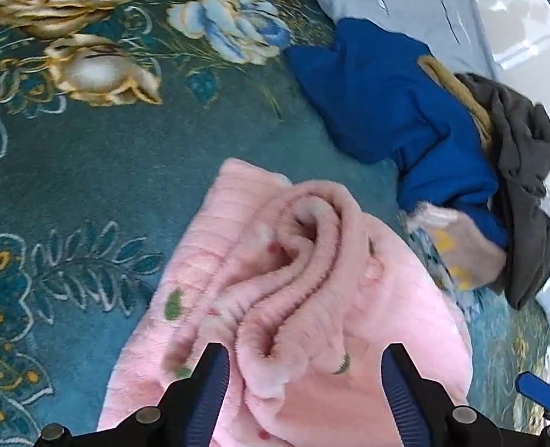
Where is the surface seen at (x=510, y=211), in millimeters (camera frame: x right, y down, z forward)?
(309, -24, 366)

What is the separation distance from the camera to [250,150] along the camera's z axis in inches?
12.75

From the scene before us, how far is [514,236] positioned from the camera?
348 mm

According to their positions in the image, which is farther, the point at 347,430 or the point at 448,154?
the point at 448,154

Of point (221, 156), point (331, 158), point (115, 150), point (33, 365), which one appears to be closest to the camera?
point (33, 365)

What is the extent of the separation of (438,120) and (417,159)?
65 millimetres

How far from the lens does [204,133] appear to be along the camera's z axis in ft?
0.986

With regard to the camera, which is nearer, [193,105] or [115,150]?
[115,150]

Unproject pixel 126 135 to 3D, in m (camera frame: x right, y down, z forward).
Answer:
(-0.123, -0.076, 0.255)

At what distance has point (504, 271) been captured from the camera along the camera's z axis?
37.7cm

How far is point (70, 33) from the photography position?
0.251m

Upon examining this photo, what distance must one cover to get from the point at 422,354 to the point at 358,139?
277 mm

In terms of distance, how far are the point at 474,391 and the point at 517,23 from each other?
5.522ft

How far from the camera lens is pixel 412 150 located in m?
0.429

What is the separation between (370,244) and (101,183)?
0.199 meters

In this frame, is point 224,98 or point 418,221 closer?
point 224,98

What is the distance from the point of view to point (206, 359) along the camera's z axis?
10.0cm

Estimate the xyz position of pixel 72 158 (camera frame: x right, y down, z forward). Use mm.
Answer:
(-155, -54, 221)

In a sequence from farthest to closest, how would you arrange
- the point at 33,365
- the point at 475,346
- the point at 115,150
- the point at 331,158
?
the point at 475,346, the point at 331,158, the point at 115,150, the point at 33,365

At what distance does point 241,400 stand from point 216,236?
3.84 inches

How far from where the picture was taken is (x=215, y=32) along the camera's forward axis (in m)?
0.365

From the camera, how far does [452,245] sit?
0.436 metres

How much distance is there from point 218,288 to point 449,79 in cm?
49.1
